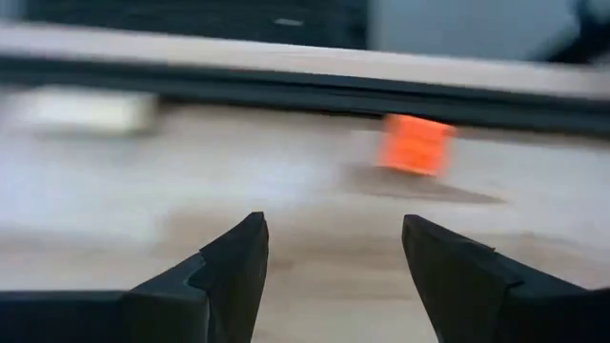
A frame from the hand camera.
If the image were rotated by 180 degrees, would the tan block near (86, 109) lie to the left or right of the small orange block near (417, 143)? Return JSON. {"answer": "right"}
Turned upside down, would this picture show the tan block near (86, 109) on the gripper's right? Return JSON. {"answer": "yes"}
